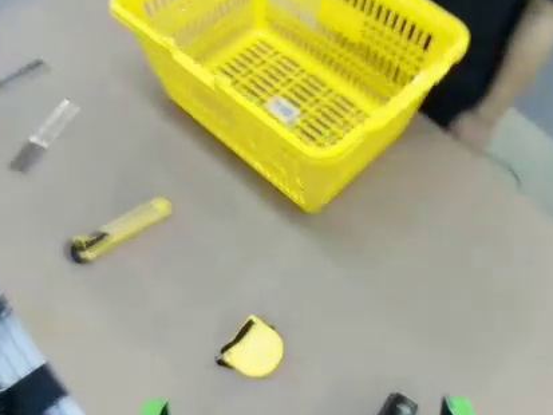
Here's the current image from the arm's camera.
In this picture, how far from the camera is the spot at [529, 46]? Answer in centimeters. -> About 68 centimeters.
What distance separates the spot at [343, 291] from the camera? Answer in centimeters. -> Around 55 centimeters.
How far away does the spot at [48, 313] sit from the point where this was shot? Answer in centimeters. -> Somewhere near 55 centimeters.
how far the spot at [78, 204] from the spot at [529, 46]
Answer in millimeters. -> Around 719 millimeters, point to point.
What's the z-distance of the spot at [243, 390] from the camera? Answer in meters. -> I'd estimate 0.50 meters.
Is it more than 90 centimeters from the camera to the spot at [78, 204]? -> No.
